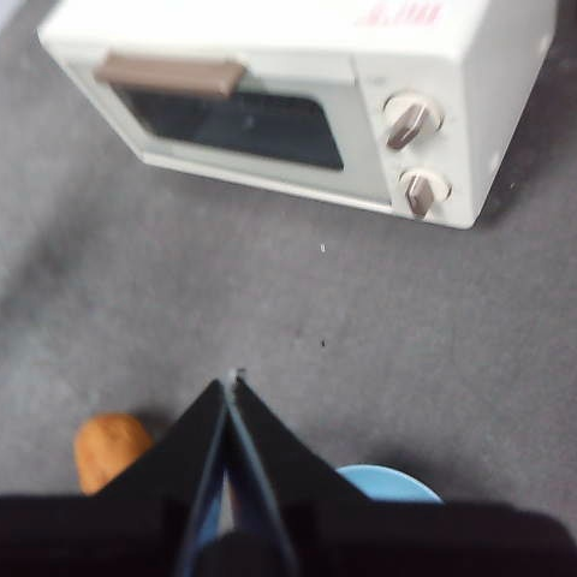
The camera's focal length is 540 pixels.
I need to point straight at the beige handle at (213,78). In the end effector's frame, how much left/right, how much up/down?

Left by 0.5in, up by 2.8in.

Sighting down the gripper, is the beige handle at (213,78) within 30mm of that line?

No

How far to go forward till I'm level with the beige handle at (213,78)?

10.9in.

